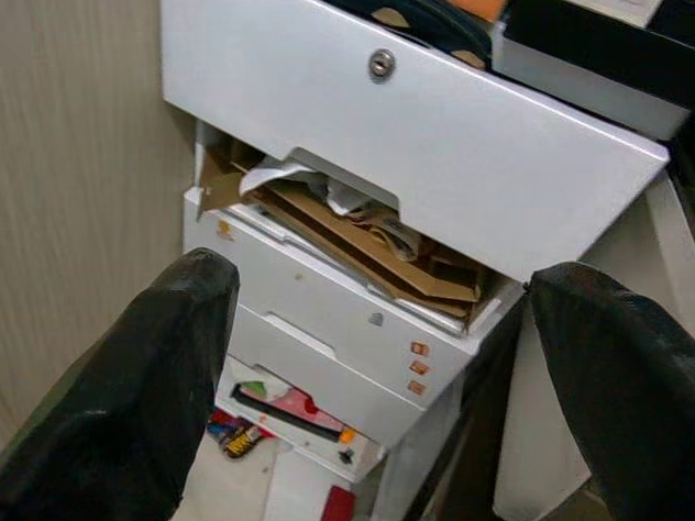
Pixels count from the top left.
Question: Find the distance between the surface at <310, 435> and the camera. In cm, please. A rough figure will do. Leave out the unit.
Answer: 82

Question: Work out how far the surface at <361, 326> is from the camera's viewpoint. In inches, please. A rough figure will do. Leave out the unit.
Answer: 22

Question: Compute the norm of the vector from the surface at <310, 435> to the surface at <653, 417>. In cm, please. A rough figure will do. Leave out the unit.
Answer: 83

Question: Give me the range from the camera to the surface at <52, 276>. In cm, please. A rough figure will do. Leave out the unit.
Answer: 42

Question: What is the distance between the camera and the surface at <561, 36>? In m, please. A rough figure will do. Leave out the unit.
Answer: 0.28

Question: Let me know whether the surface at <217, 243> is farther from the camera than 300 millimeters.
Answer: Yep

